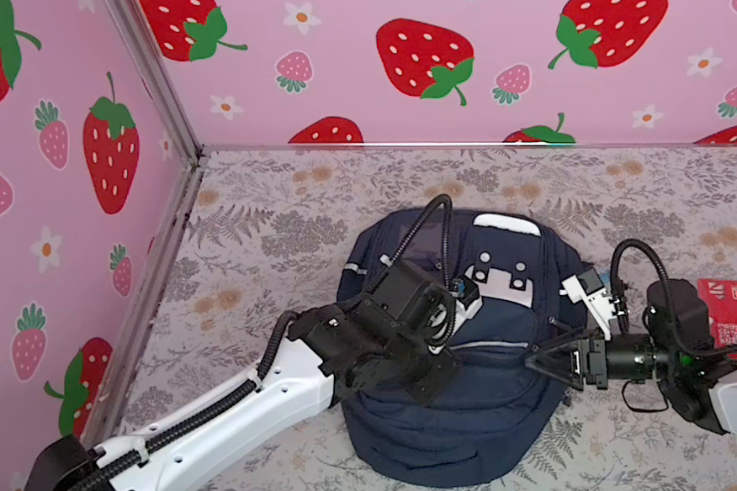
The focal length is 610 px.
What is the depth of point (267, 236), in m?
1.11
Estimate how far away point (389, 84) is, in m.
1.17
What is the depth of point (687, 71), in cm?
115.3
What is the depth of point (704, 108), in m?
1.21
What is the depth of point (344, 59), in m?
1.13
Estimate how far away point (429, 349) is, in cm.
70.8
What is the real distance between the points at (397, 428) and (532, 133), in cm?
68.1
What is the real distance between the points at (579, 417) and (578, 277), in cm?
24.4
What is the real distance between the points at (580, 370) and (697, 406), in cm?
13.3
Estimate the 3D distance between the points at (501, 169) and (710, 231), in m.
0.40
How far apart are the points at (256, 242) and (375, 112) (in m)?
0.34
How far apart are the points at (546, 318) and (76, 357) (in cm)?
69.9
